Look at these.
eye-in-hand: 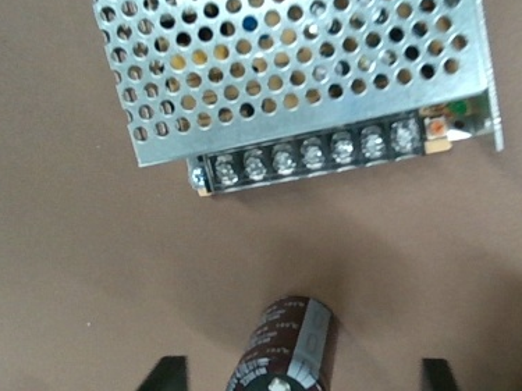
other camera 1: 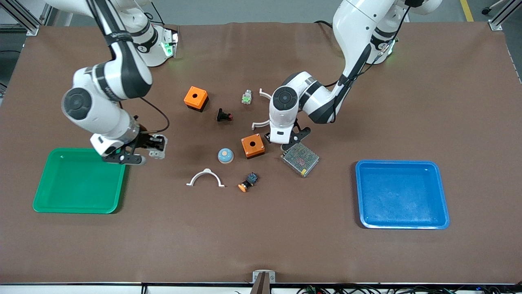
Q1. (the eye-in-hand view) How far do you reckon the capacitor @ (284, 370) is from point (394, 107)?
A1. Somewhere around 7.4 cm.

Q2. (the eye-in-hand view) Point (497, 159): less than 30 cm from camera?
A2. Yes

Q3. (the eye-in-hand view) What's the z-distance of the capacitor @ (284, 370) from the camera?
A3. Roughly 14.3 cm.

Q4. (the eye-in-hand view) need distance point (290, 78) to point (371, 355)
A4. Best guess: 10.9 cm.

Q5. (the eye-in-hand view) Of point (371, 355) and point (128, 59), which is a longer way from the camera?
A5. Point (371, 355) is the more distant one.

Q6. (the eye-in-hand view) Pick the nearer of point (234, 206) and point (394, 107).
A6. Point (394, 107), it seems.

